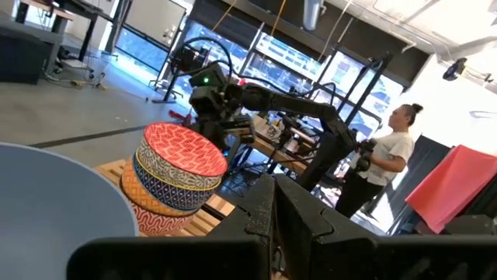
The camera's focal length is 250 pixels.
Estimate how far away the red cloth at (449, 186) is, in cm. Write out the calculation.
Real size ~ 107.8 cm
Opposite edges: (421, 217), (483, 152)
Apparent size = sqrt((483 - 421)**2 + (217 - 152)**2) = 90 px
Distance from the camera = focal length * real size / apparent size = 250 * 107.8 / 90 = 299.4 cm
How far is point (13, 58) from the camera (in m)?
2.488
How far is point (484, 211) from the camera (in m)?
2.733
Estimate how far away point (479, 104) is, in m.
3.657
